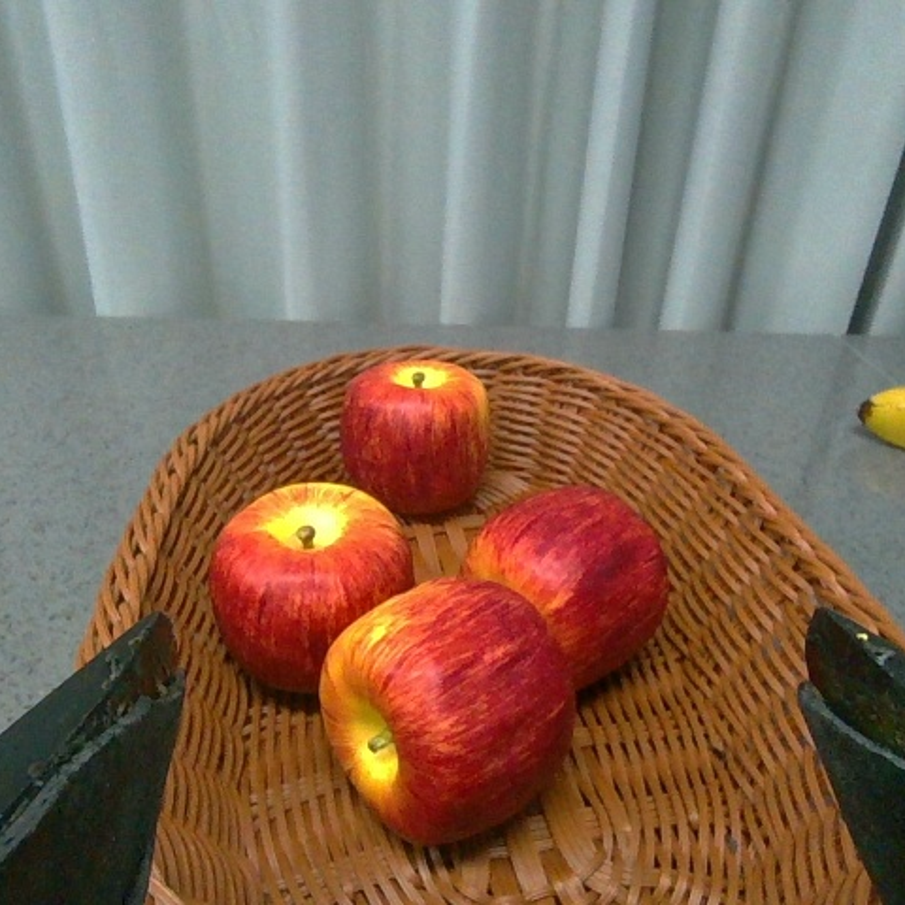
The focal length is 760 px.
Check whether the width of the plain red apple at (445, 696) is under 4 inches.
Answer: yes
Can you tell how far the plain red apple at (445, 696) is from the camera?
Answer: 7.5 inches
